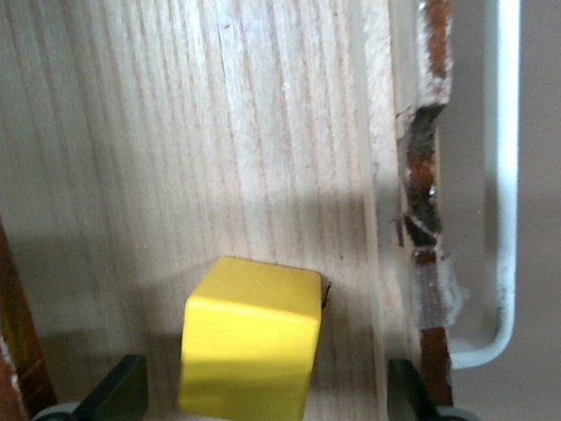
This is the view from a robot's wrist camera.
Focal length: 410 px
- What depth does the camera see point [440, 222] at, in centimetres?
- approx. 12.2 centimetres
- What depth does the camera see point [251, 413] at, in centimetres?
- approx. 14.8 centimetres
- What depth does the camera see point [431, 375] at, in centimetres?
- approx. 12.3 centimetres
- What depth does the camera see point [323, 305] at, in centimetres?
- approx. 18.7 centimetres
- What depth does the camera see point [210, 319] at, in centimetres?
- approx. 14.4 centimetres
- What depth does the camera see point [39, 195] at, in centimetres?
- approx. 19.2 centimetres
